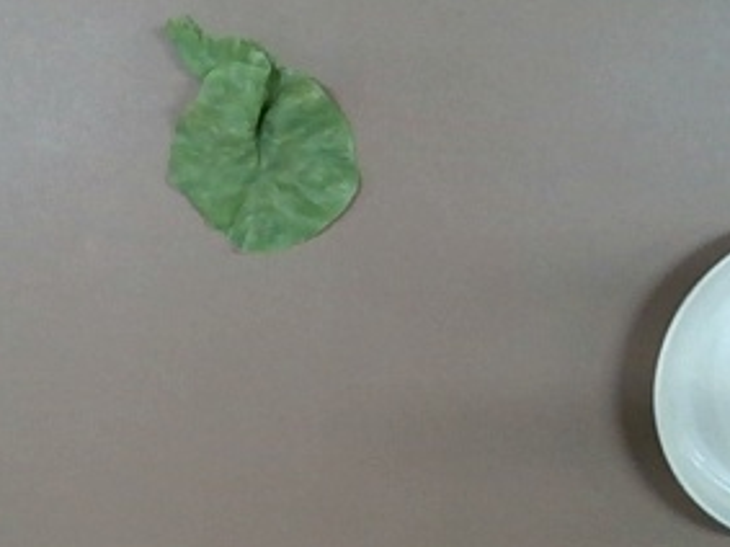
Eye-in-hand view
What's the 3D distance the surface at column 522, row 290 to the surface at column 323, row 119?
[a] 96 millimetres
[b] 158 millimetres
b
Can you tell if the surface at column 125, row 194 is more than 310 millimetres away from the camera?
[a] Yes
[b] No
a
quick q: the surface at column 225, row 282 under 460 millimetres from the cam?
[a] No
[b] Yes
a
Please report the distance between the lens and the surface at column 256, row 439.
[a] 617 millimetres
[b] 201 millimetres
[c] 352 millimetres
a
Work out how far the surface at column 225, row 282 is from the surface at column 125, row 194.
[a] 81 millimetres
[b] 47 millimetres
a
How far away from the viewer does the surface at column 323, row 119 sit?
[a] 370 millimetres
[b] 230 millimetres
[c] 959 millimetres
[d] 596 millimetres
d
